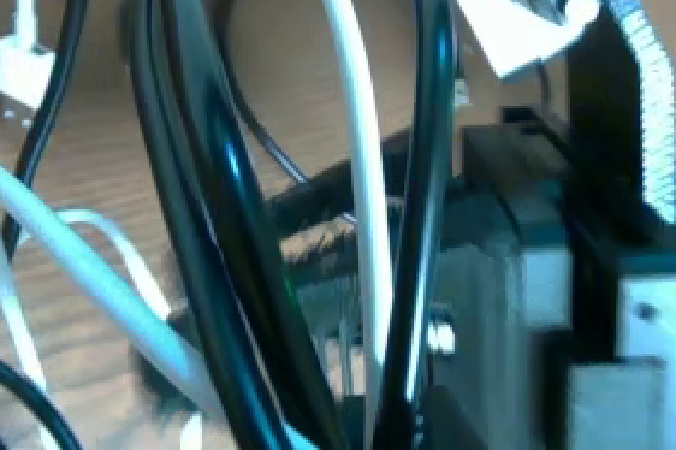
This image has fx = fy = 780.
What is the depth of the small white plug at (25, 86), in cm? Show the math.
Physical size: about 2.5 cm
Edges: (25, 49), (25, 126)
Apparent size = 126 - 49 = 77 px
Depth = focal length * physical size / apparent size = 780 * 2.5 / 77 = 25.3 cm
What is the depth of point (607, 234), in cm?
13.7
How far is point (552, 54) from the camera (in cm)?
15.0
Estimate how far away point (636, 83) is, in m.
0.146
